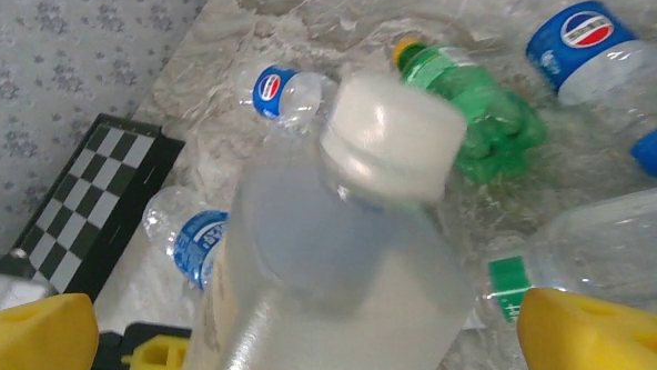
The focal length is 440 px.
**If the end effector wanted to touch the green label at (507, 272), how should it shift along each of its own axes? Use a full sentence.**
Shift 11.1 cm to the right, 9.0 cm down and 11.4 cm forward.

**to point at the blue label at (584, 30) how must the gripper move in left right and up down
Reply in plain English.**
17.7 cm to the right and 2.4 cm up, then it's aligned.

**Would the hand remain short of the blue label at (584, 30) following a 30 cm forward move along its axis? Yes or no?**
no

